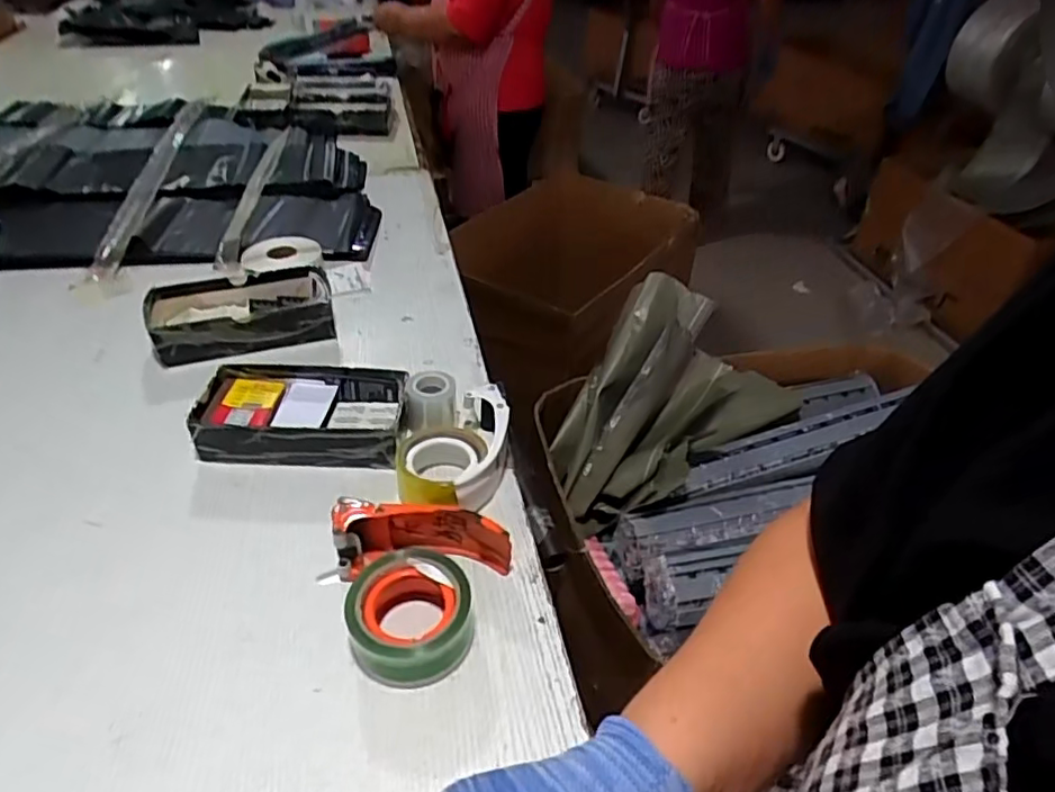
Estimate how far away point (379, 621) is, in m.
0.517
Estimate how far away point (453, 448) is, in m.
0.671
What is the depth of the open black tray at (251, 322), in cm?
88.4
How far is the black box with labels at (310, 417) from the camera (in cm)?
74.2
